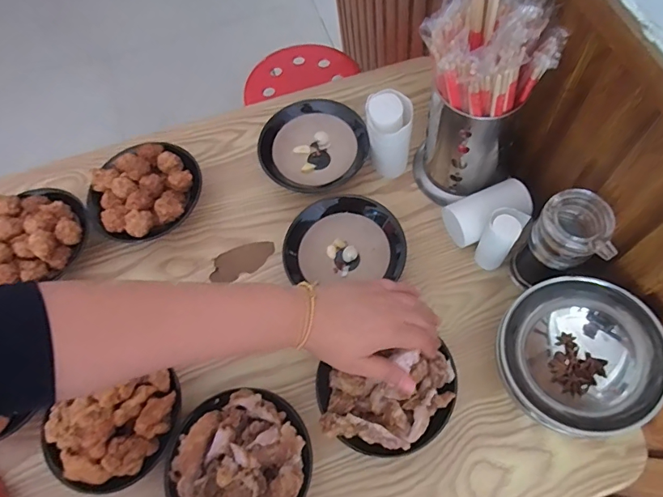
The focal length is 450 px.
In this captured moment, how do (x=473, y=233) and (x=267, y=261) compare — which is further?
(x=267, y=261)

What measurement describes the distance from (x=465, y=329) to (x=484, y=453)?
5.07 inches

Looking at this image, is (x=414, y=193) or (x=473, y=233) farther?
(x=414, y=193)

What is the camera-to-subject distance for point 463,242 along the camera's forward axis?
0.510 m

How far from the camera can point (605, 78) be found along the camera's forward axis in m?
0.354

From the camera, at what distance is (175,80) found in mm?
2162

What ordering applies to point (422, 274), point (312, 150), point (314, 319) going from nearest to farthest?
point (314, 319) → point (422, 274) → point (312, 150)

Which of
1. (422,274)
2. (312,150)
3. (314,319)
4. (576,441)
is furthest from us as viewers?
(312,150)

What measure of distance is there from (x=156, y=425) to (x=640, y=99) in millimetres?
500

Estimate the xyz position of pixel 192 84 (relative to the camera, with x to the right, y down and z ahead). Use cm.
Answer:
(-63.9, -76.0, 217.5)

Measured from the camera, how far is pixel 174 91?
2.168 meters

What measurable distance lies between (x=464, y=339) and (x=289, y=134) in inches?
13.33

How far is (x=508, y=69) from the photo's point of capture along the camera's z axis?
36.4 centimetres

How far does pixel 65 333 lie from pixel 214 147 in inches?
15.94

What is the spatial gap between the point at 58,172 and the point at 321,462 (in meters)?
0.520

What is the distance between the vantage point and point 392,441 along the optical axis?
1.344ft

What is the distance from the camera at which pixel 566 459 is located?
17.15 inches

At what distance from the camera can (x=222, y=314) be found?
341mm

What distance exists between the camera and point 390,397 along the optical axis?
1.384 feet

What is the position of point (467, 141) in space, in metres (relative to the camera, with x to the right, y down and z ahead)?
(0.144, -0.113, 0.470)

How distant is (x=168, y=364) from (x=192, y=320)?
0.033 m

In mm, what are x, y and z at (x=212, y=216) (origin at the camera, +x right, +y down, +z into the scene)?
(-151, -41, 598)

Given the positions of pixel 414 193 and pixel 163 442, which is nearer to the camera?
pixel 163 442
